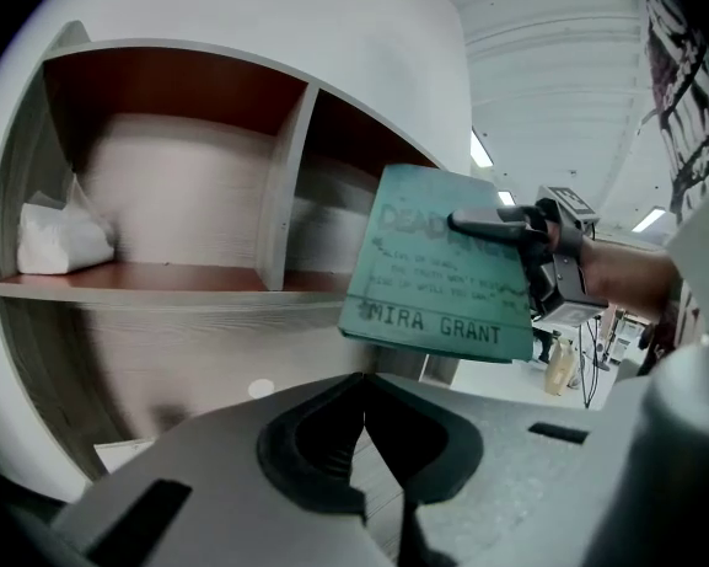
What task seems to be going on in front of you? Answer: A book seems to be being moved to or from a shelf.
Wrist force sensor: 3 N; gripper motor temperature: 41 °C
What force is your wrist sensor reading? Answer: Your wrist force sensor is reading 3 N.
Please give distance of the spot at pixel (503, 161) from the shelf divider at (285, 188). Use a full sentence. Answer: Going straight from the spot at pixel (503, 161) to the shelf divider at (285, 188) covers 354.5 centimeters.
How much distance separates the camera from the spot at pixel (513, 336)? Use a full sentence. Answer: The camera is separated from the spot at pixel (513, 336) by 12.3 centimeters.
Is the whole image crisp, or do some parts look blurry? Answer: Some parts look blurry, including some of the lettering and the objects close to the camera.
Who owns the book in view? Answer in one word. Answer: Unknown
